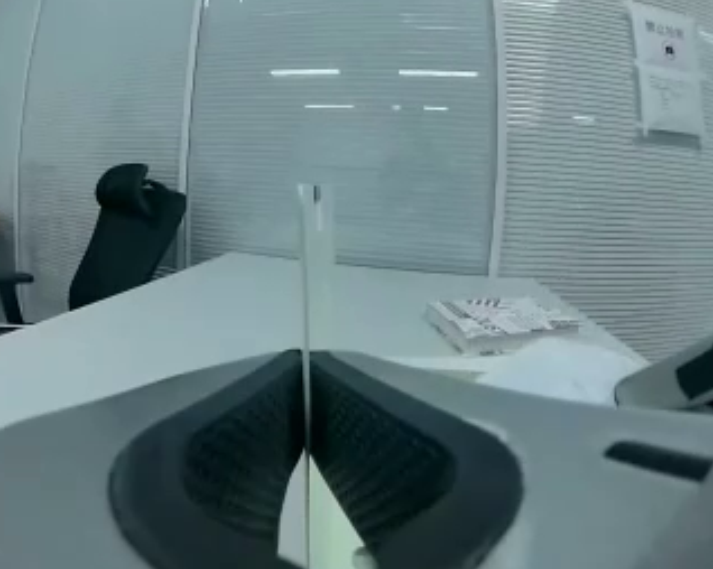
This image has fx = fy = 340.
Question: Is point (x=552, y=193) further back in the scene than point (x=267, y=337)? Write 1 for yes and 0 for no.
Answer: 1

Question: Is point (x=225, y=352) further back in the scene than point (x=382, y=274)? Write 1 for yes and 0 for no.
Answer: 0

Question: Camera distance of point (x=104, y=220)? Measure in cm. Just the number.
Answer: 103

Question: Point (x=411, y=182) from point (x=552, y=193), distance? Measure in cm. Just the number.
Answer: 47

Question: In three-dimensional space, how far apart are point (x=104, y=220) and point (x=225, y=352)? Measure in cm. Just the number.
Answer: 95

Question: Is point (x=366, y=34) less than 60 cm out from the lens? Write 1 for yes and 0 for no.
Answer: 0

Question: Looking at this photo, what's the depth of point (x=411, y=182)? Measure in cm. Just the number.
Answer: 104

